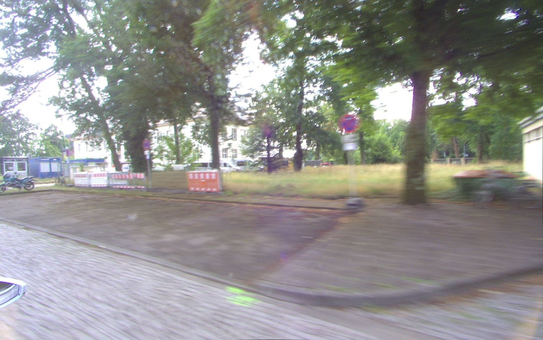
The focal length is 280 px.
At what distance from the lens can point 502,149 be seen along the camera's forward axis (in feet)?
113

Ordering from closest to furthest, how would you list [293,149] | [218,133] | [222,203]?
[222,203] → [218,133] → [293,149]

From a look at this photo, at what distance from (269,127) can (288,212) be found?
1016 inches

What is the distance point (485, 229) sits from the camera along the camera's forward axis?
5.62 meters

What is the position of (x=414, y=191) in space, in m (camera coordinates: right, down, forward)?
(4.16, 0.45, 8.08)

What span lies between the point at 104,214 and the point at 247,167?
3088cm

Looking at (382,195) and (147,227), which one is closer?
(147,227)

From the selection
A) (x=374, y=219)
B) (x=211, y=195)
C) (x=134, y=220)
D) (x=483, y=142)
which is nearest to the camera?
(x=374, y=219)

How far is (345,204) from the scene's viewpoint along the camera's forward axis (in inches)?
365

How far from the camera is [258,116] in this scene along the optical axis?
1401cm

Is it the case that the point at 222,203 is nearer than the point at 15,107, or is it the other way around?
the point at 222,203

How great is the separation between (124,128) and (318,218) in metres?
17.8

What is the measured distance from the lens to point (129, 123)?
59.6 feet

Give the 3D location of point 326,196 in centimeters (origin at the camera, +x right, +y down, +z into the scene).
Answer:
(211, 79, 1071)

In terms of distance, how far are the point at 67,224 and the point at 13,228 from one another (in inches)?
53.0

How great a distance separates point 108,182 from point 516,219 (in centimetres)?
2132

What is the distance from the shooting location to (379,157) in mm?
51333

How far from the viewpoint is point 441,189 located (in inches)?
425

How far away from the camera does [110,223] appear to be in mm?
7982

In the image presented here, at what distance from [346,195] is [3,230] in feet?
34.8

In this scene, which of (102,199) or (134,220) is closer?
(134,220)

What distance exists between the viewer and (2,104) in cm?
2094

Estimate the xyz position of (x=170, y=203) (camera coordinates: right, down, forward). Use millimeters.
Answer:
(-4302, 1132, 11797)
